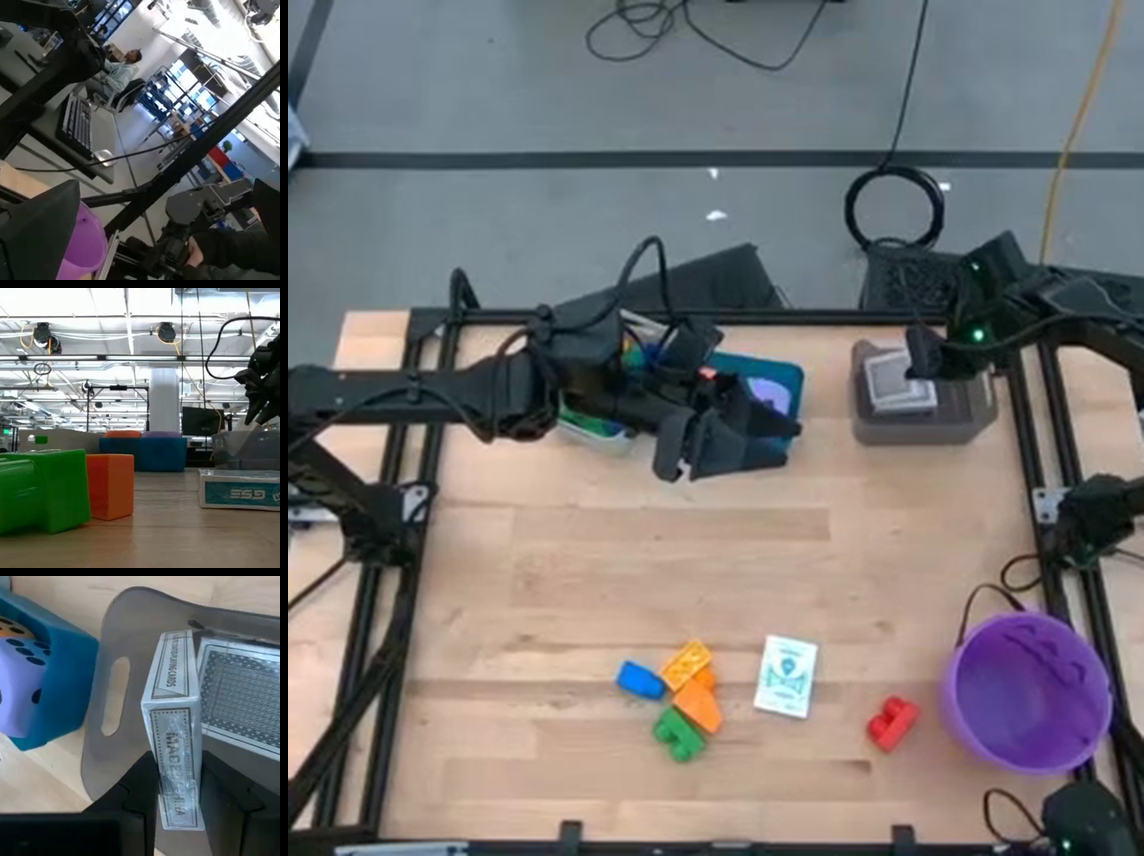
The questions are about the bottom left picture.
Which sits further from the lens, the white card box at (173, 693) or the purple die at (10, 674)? the purple die
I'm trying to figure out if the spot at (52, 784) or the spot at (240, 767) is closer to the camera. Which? the spot at (240, 767)
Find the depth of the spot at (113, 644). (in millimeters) 257 millimeters
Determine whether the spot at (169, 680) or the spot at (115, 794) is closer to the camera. the spot at (115, 794)
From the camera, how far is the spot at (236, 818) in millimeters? 62 millimeters
